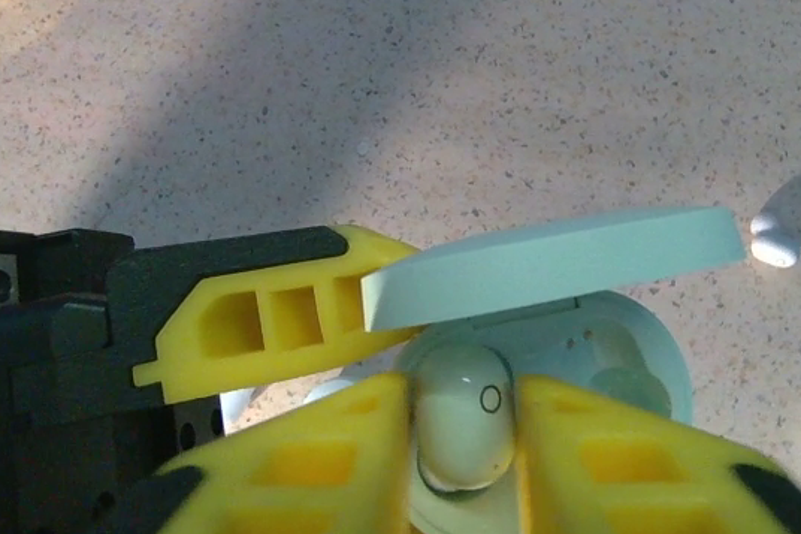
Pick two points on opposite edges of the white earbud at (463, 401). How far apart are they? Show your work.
True size: about 2.3 cm
Opposite edges: (460, 344), (468, 490)
Size in pixels = sqrt((468 - 460)^2 + (490 - 344)^2) = 146 px
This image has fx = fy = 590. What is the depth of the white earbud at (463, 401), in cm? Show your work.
Distance = focal length * true size / size in pixels = 590 * 2.3 / 146 = 9.3 cm
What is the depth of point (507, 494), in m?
0.097
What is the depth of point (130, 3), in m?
0.366
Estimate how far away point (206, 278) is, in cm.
9.7
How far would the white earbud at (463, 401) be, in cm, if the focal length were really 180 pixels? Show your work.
Distance = focal length * true size / size in pixels = 180 * 2.3 / 146 = 2.8 cm
